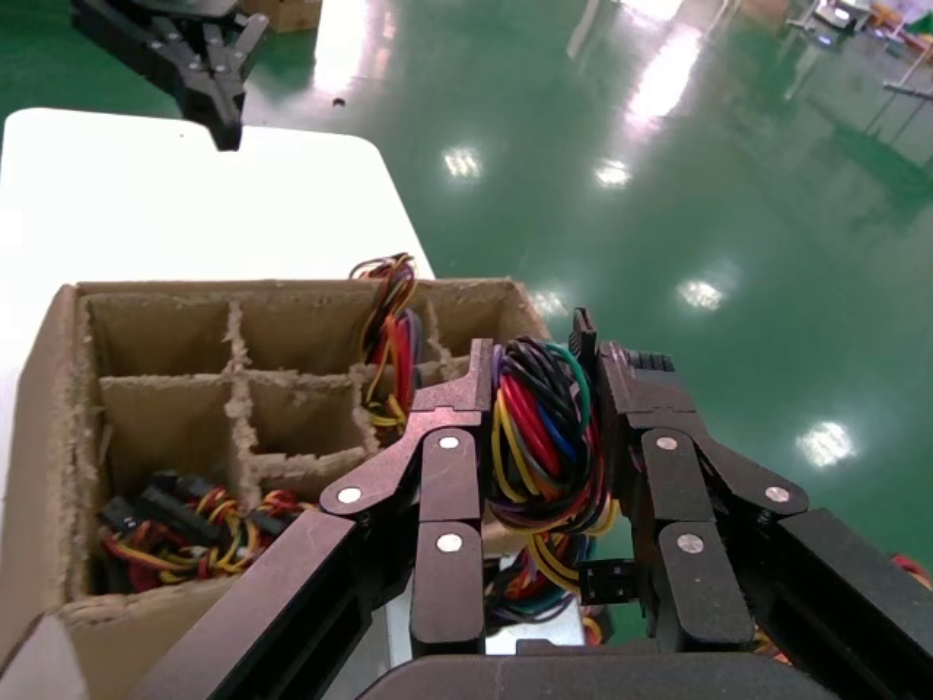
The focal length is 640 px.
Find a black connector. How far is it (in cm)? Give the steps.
Position in the image: (158, 503)
Edges: (142, 496), (225, 544)
Apparent span = √((225 − 142)² + (544 − 496)²) = 96 px
Physical span ≈ 5.6 cm
Distance = focal length × physical span ÷ apparent span = 640 × 5.6 ÷ 96 = 37.3 cm
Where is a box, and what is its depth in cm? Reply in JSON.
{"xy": [197, 378], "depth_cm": 47.8}
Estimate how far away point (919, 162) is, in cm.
487.1
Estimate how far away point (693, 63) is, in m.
4.582
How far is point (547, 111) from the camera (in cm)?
331.1
